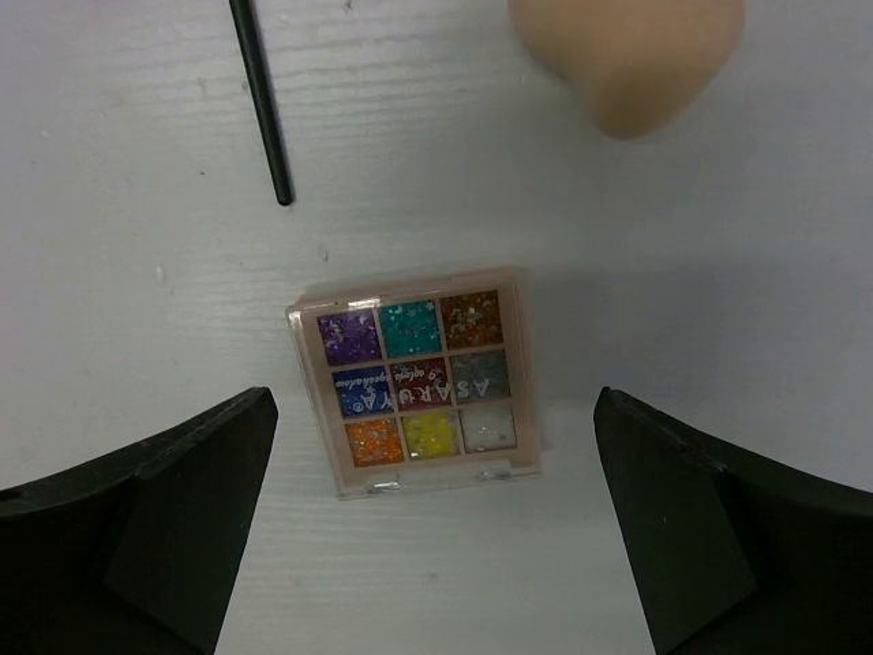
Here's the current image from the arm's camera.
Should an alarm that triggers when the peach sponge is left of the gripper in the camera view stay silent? Yes.
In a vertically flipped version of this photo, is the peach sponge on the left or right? Right.
